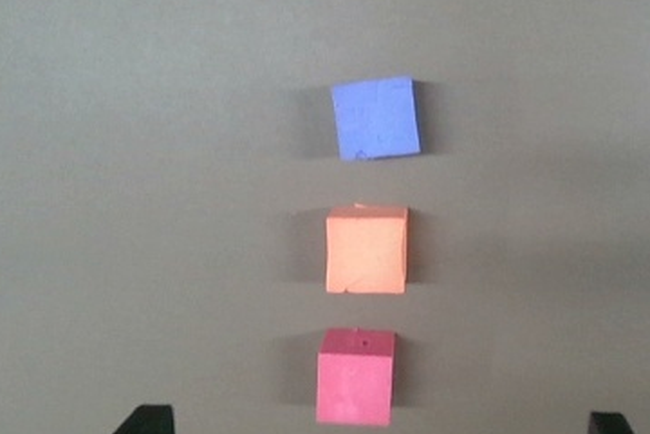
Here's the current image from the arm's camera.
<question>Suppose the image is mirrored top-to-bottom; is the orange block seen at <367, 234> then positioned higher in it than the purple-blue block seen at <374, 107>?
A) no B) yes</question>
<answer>B</answer>
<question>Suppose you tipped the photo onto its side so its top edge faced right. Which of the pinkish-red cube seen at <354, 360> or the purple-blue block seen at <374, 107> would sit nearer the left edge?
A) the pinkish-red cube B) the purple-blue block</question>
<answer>A</answer>
